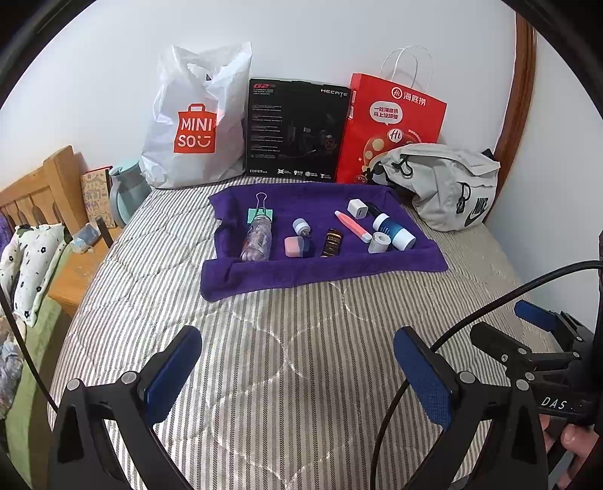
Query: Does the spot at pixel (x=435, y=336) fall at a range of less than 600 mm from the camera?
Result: yes
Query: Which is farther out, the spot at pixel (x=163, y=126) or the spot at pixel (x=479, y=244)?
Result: spot at pixel (x=479, y=244)
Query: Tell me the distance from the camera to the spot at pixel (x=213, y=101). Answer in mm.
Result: 340
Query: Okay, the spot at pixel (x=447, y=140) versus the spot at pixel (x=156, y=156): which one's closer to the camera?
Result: spot at pixel (x=156, y=156)
